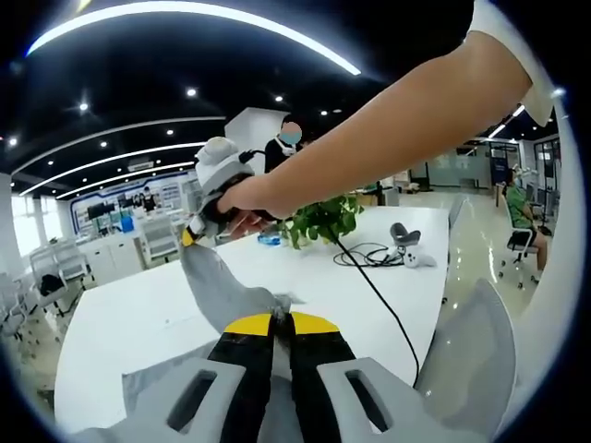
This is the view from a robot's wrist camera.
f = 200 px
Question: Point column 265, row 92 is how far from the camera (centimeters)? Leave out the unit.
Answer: 317.1

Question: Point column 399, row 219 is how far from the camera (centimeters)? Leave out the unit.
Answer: 126.8

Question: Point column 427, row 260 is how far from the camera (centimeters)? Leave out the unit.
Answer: 58.6

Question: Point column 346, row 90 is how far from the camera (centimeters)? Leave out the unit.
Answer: 333.5

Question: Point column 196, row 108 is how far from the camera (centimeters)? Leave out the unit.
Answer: 307.5

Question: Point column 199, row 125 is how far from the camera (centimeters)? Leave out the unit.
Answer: 400.0

